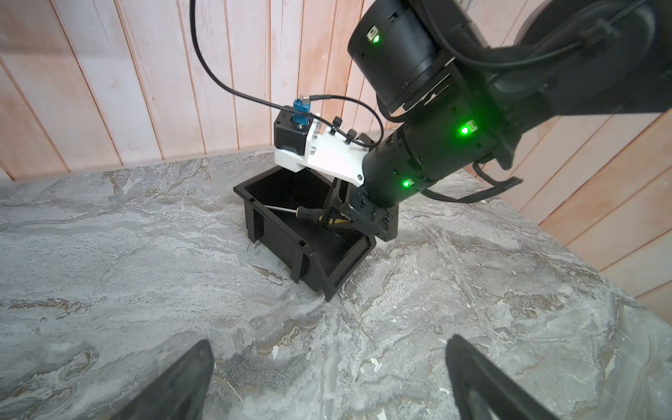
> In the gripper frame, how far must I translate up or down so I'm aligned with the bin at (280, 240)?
8.1 cm down
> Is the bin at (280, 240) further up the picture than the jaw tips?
yes
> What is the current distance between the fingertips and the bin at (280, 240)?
22.4 cm
